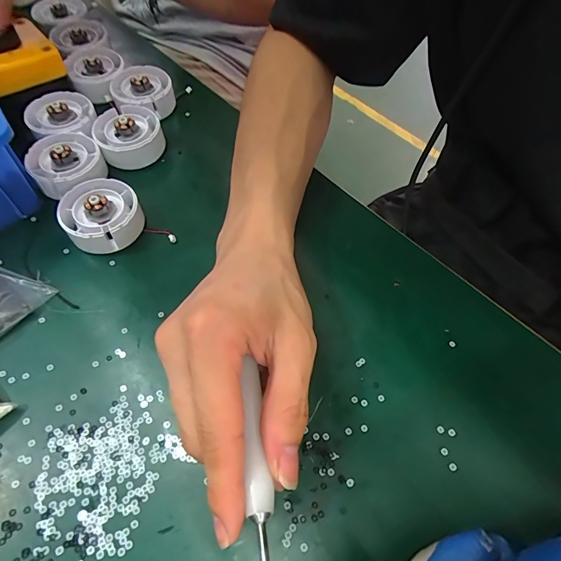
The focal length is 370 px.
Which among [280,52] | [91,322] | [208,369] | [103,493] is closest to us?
[208,369]

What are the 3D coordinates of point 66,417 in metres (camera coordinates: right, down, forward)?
(-0.123, 0.079, 0.216)

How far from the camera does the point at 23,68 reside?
0.305 metres

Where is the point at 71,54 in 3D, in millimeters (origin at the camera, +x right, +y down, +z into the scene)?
(-200, -216, 359)

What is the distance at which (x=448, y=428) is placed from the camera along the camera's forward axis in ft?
0.728

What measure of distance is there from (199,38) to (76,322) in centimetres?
50.8

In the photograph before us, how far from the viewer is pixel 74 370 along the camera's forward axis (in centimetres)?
23.0

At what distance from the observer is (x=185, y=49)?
1.863ft

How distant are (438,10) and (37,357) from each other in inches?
14.33

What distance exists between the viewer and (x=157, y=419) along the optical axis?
21.8cm

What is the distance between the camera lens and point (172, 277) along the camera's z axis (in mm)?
267

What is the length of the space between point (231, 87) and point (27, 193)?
15.50 inches

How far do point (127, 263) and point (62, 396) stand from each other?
3.75 inches

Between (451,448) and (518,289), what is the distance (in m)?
0.184

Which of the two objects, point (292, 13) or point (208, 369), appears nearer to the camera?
point (208, 369)

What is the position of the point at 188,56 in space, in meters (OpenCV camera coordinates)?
(-0.138, -0.338, 0.567)

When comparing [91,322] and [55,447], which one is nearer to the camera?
[55,447]

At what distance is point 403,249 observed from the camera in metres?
0.290

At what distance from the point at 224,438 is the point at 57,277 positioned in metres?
0.181

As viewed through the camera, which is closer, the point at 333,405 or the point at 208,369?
the point at 208,369

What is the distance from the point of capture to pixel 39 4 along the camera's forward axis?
1.343 ft

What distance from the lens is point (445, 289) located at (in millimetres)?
279

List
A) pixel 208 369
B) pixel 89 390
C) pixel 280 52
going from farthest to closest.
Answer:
pixel 280 52 → pixel 89 390 → pixel 208 369
